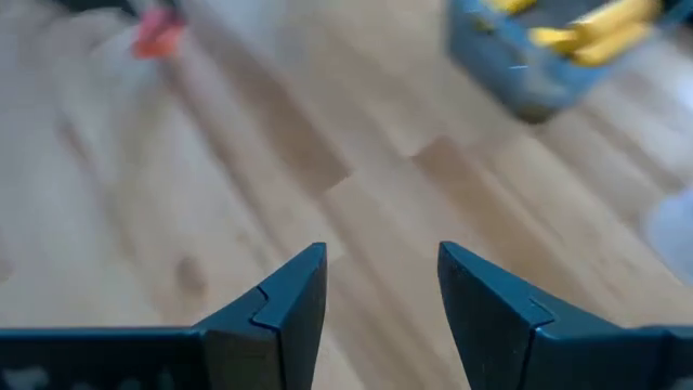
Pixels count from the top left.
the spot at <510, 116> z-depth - 29.8 cm
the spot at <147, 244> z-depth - 28.2 cm
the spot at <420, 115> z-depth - 30.4 cm
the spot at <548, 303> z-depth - 6.7 cm
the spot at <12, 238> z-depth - 29.1 cm
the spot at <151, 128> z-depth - 31.7 cm
